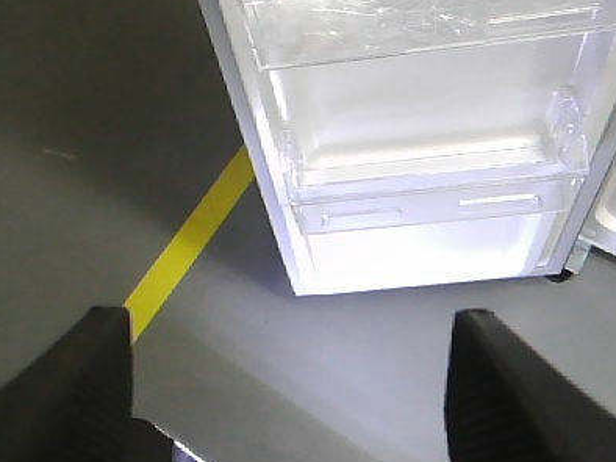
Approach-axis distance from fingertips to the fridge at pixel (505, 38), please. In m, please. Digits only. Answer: 0.419
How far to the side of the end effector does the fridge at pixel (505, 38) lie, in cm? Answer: right 14.7
